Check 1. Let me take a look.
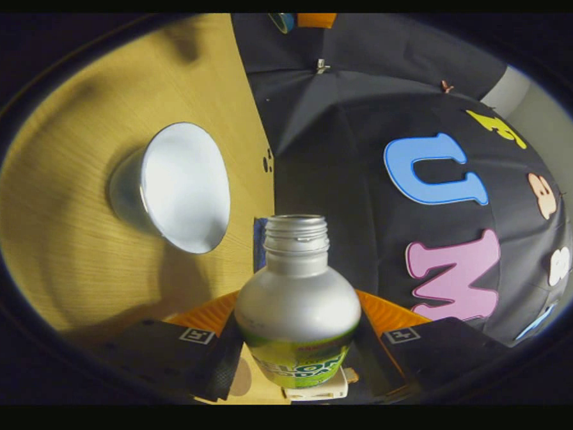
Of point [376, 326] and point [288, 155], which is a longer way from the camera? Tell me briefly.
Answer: Point [288, 155] is further away.
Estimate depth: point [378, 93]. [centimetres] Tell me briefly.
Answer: Somewhere near 49.5 cm.
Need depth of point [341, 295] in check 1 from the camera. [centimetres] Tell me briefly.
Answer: It's 8.4 cm away.
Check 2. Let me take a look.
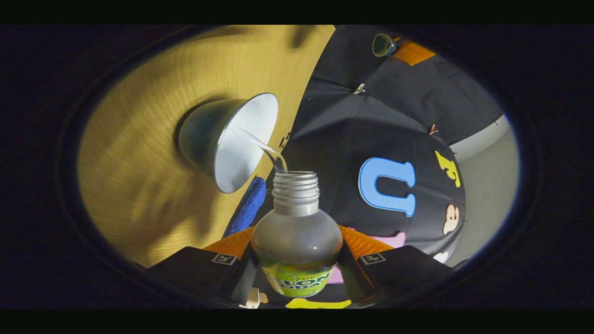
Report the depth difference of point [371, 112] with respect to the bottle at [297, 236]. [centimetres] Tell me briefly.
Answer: The gap is 46.2 cm.
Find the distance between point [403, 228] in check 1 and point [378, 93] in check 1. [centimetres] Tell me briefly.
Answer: Estimated: 49.6 cm.
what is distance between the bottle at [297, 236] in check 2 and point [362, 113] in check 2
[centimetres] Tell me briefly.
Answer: Somewhere around 65.4 cm.
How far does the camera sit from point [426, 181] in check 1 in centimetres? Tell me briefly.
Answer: Roughly 45.8 cm.
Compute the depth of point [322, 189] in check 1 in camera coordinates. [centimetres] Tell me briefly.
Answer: Roughly 56.4 cm.
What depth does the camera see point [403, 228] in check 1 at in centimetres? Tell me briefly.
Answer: 47.1 cm.
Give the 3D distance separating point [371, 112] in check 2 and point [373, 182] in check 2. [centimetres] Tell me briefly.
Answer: My estimate is 34.7 cm.
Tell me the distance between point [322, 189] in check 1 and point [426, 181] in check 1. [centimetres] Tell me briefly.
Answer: approx 30.6 cm
